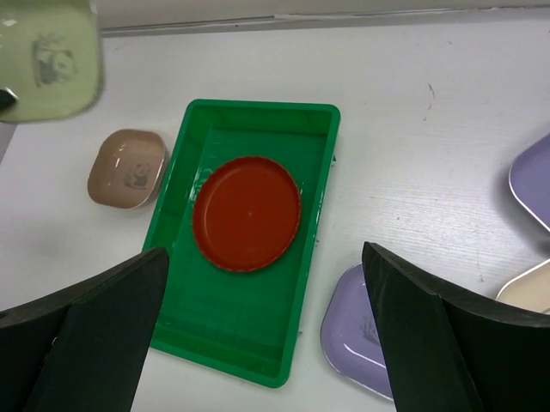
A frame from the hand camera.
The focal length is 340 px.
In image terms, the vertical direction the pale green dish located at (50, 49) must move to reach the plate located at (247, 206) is down.
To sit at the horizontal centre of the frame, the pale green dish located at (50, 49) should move right.
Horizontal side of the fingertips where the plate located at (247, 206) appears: left
